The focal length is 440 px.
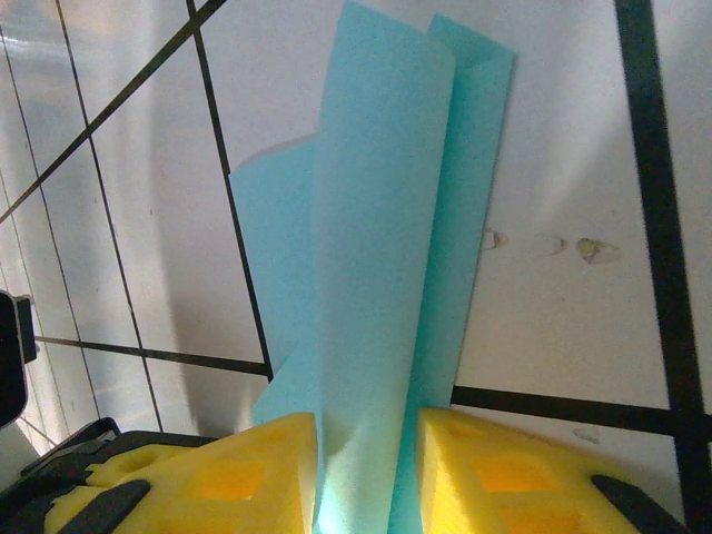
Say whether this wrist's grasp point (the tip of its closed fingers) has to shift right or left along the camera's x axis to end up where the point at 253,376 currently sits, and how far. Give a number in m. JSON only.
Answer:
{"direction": "left", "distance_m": 0.034}

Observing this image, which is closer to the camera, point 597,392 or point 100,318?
point 597,392

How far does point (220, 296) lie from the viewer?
14.0 centimetres

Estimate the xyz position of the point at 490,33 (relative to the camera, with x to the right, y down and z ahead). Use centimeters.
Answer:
(2.1, -3.7, 6.8)

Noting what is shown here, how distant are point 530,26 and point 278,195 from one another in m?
0.07

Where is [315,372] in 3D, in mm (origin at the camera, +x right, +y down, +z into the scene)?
(-10, 26, 114)

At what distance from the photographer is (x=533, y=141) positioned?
6.7 centimetres

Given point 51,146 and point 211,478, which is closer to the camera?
point 211,478

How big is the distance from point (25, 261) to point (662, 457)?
0.40 meters

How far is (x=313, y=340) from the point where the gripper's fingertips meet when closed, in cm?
2.9

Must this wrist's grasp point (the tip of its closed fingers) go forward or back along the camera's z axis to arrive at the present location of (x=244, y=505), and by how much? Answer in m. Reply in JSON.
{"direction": "back", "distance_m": 0.034}

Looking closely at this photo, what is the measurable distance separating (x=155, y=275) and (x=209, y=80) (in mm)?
83

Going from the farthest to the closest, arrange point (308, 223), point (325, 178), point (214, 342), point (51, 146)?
point (51, 146) → point (214, 342) → point (308, 223) → point (325, 178)

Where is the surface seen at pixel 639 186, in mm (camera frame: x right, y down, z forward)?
(38, -12, 59)

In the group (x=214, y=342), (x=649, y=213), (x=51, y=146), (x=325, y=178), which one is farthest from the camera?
(x=51, y=146)

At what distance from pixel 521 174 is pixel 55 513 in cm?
14.3

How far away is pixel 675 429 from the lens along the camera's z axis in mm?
62

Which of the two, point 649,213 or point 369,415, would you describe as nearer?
point 649,213

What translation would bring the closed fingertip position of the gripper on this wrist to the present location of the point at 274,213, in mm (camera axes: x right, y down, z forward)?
(-23, -49, 20)

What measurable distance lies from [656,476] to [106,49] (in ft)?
0.67

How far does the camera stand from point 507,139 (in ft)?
0.23

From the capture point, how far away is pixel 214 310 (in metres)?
0.14

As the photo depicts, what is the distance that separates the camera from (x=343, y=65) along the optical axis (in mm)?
73

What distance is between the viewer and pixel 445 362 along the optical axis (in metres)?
0.08

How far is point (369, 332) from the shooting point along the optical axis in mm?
80

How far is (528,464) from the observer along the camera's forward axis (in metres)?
0.07
